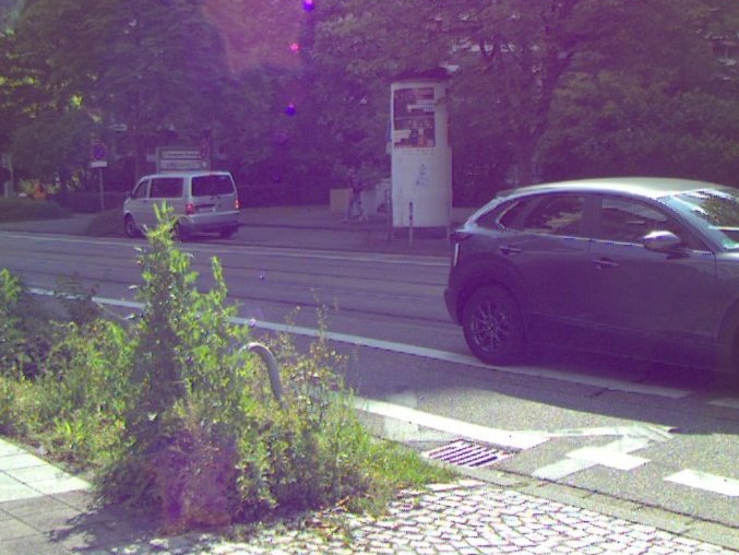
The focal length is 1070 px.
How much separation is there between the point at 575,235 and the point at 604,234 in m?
0.45

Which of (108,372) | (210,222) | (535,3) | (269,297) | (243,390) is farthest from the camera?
(210,222)

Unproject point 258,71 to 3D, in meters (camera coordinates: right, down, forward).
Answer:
(-4.24, -7.45, 40.01)

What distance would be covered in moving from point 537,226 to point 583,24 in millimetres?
16558

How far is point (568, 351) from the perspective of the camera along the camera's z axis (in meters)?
9.71

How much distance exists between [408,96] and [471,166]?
24.1 ft

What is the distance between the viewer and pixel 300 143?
165 feet

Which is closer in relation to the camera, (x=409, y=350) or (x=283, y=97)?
(x=409, y=350)

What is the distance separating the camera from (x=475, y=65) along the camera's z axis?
2965 cm

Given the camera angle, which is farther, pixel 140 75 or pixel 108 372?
pixel 140 75

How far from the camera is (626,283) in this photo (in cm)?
842

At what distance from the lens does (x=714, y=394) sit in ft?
26.2

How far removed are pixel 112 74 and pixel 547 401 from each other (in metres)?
30.3

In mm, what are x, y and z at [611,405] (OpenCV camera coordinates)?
(1667, 852, 7756)

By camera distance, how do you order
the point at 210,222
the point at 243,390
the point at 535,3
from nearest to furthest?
the point at 243,390
the point at 535,3
the point at 210,222

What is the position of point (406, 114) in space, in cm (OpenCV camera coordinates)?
(90, -399, 2735)

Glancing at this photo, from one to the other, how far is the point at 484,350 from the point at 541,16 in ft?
49.0

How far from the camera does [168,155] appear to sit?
49170 mm

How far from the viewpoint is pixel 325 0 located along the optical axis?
46685 millimetres

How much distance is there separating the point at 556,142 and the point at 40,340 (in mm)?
24185

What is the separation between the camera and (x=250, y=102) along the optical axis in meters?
40.7

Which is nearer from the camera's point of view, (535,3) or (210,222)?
(535,3)

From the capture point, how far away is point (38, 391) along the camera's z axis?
719 cm
